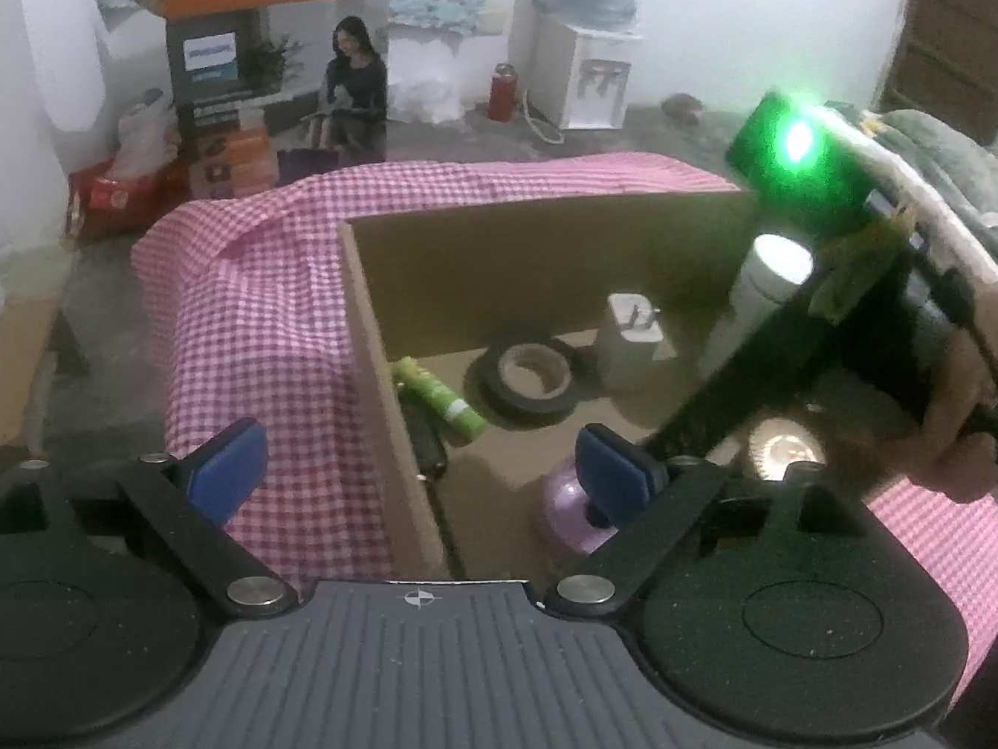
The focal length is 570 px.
**Question:** How far does the camera sit from the white charger located at (632, 341), in mm? Just the number.
**Answer:** 321

**Question:** Of the green tube located at (438, 399) and the open cardboard box located at (380, 374), which sits deeper in the scene?
**Answer:** green tube

**Question:** Which of these two is further from the camera: the purple lid located at (560, 514), the pink checked cloth located at (263, 329)?
**Answer:** pink checked cloth

**Question:** Of the two, the black tape roll located at (528, 374) and the white bottle located at (765, 291), which is closest to the camera?
**Answer:** white bottle

**Question:** what length is the white charger located at (632, 341)
Use mm. Just the number.
**Answer:** 64

